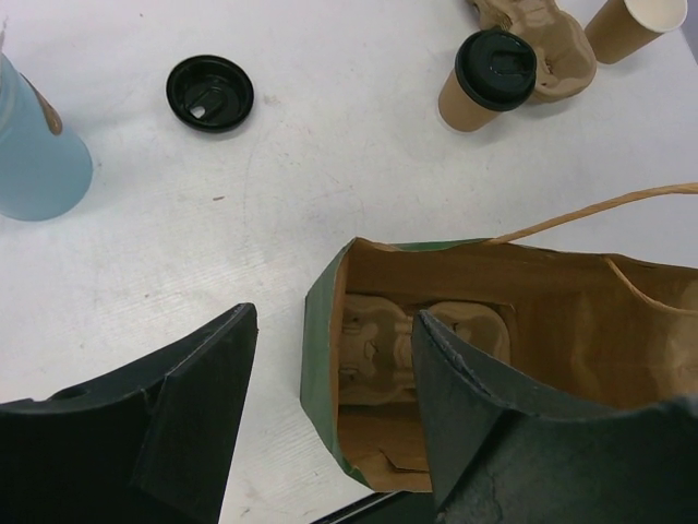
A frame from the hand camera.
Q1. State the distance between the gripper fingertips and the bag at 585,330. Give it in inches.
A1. 11.2

